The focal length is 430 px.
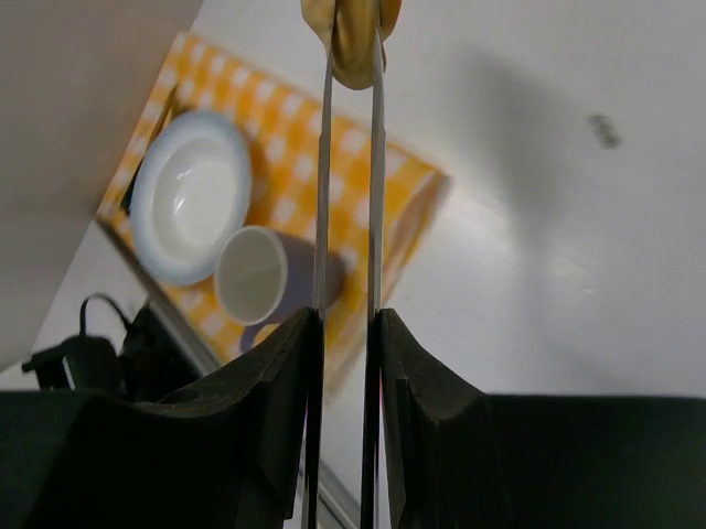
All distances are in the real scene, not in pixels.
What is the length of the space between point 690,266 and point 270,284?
0.327 metres

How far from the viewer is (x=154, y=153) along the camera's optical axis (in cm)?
53.7

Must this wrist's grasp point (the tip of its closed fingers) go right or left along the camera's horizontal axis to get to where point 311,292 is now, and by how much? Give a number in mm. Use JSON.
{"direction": "left", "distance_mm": 36}

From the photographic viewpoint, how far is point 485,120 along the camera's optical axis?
371mm

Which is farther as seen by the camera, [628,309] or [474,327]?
[474,327]

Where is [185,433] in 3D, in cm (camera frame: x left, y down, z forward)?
(1.9, 1.8, 4.5)

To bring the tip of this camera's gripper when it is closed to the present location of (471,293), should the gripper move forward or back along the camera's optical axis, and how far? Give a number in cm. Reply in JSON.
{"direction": "forward", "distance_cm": 21.4}

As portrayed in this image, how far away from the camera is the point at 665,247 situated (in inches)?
11.75

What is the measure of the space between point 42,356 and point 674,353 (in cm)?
53.5

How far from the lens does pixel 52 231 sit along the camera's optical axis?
2.077 feet

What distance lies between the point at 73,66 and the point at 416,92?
429 millimetres

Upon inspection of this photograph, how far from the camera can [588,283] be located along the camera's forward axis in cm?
32.0

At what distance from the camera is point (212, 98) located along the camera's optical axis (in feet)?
1.755

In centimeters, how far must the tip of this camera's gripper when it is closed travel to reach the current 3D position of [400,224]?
23.2

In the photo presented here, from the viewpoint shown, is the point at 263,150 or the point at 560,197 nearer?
the point at 560,197

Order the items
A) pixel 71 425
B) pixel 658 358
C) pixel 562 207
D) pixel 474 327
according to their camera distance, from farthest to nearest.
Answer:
pixel 474 327 → pixel 562 207 → pixel 658 358 → pixel 71 425

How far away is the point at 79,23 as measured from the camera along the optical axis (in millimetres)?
503

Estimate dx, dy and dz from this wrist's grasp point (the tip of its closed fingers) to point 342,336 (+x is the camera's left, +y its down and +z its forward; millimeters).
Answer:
(13, 52, 258)

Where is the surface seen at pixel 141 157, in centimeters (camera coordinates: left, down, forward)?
(31.3, -14.8, 60.8)

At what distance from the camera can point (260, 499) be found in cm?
7.5

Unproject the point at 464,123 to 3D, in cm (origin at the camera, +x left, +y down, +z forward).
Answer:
(-9.0, -12.1, 38.0)

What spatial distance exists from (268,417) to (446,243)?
0.317 m

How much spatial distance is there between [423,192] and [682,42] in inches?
8.30

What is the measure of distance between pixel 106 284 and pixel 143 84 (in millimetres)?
290

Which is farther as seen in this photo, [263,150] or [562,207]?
[263,150]

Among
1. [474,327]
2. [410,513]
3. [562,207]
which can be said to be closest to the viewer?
[410,513]

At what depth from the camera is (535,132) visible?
350 millimetres
